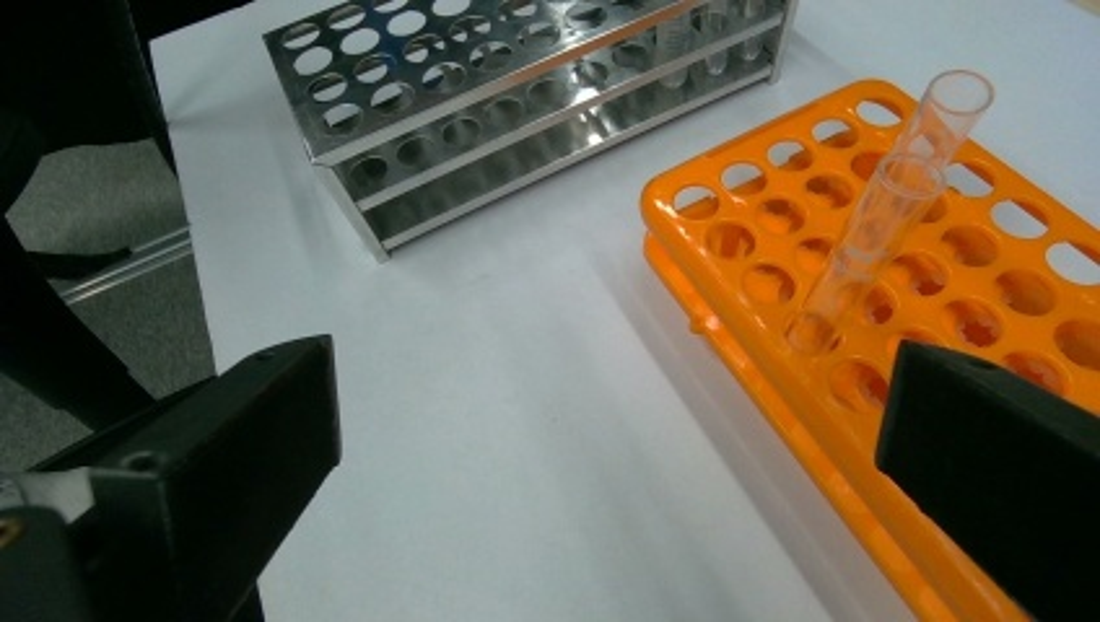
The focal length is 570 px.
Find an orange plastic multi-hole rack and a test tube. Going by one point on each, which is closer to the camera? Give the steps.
Orange plastic multi-hole rack: at (987, 288), depth ≈ 18.6 cm
Test tube: at (906, 180), depth ≈ 13.9 cm
Compare the depths: 13.9 < 18.6
Answer: test tube
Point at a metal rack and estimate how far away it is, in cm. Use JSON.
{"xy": [455, 97], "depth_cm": 23.4}
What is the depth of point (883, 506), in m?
0.162
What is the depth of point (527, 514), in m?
0.216
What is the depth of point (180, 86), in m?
0.385
